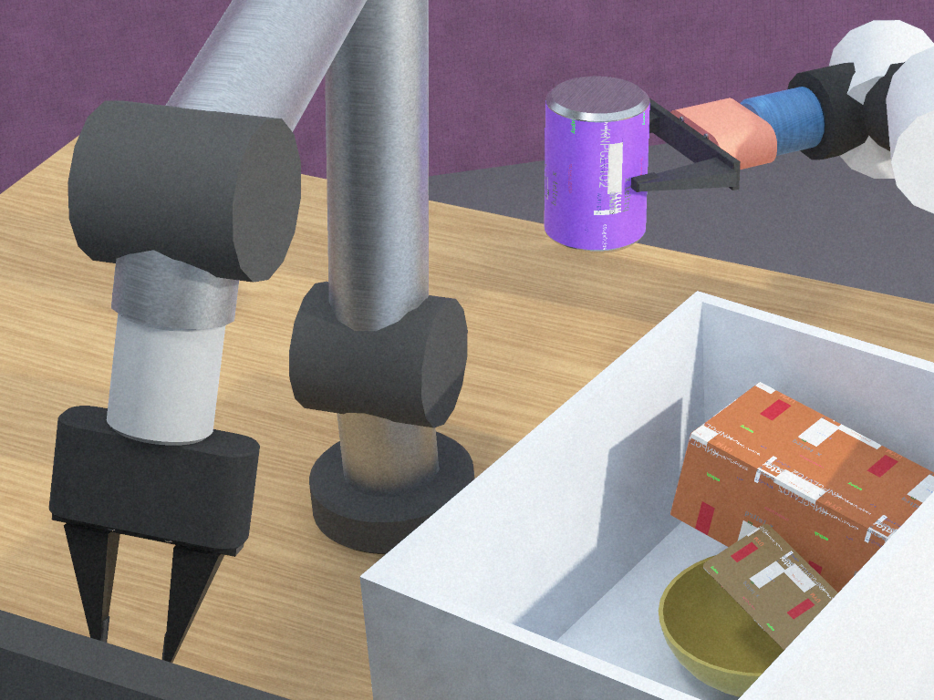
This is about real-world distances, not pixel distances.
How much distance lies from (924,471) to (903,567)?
0.169 metres

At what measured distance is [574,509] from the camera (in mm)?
1716

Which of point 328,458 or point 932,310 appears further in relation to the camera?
point 932,310

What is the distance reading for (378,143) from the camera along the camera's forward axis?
172.8 cm

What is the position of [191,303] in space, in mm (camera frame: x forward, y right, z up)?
(1419, -151, 26)

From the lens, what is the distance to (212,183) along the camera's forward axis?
1.381m

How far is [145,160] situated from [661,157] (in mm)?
2866

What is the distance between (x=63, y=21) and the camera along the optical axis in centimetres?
396.3

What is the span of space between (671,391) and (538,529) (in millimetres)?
163

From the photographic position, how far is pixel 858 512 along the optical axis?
1650mm

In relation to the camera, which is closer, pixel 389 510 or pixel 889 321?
pixel 389 510

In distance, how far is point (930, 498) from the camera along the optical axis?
1.574 metres

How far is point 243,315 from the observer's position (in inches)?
84.15

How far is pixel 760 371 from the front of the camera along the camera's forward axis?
5.847ft

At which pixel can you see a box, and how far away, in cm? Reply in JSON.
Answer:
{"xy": [796, 483], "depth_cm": 166.6}

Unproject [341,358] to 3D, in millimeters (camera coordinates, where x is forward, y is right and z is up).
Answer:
(1782, -86, -6)

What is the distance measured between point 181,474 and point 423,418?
0.357 meters

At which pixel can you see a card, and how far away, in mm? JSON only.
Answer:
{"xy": [772, 583], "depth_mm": 1654}

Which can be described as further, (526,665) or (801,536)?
(801,536)
